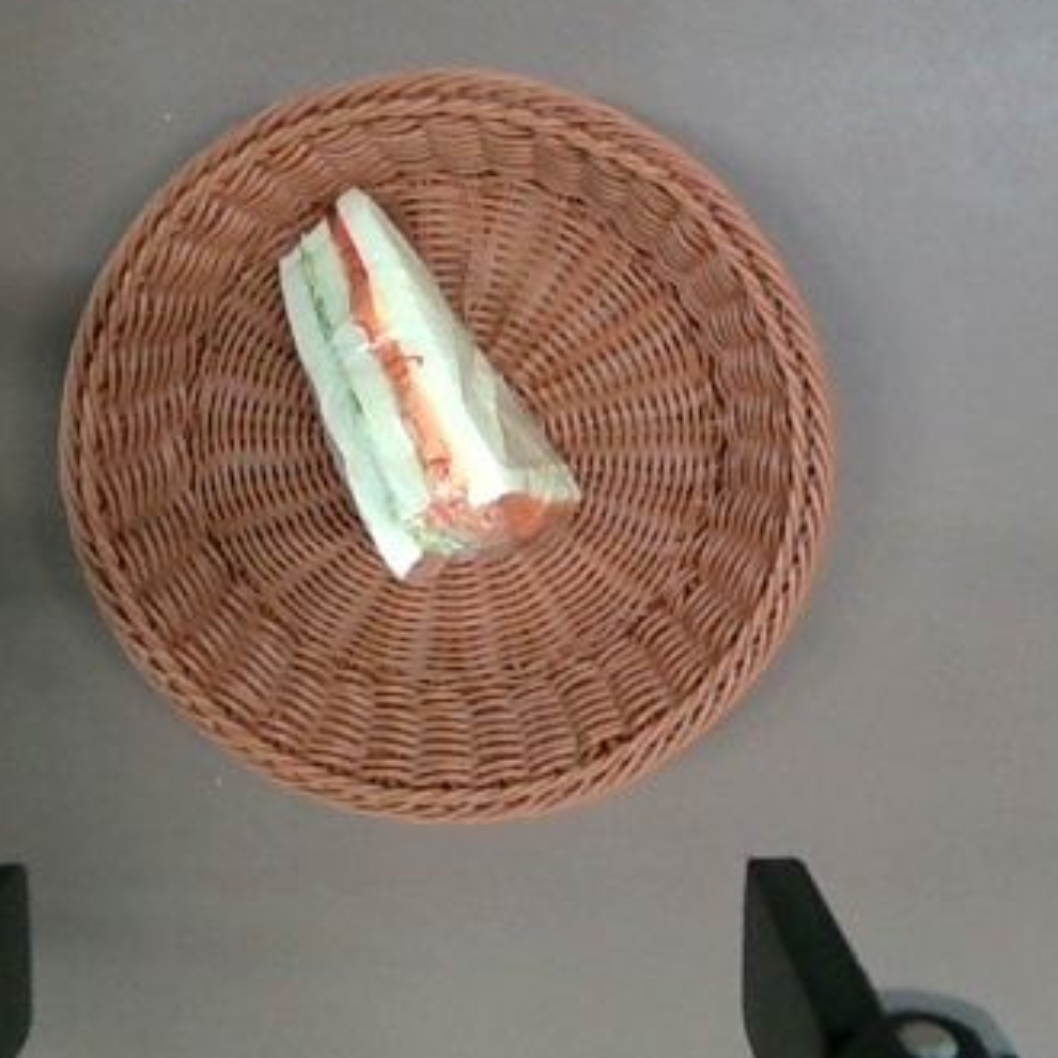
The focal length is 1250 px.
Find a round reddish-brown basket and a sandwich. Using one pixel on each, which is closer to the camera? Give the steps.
Round reddish-brown basket: at (652, 559), depth ~ 52.0 cm
Sandwich: at (411, 399), depth ~ 41.4 cm
Comparison: 41.4 < 52.0
Answer: sandwich
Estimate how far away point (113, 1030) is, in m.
0.575
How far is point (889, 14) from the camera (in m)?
0.492
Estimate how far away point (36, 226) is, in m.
0.505
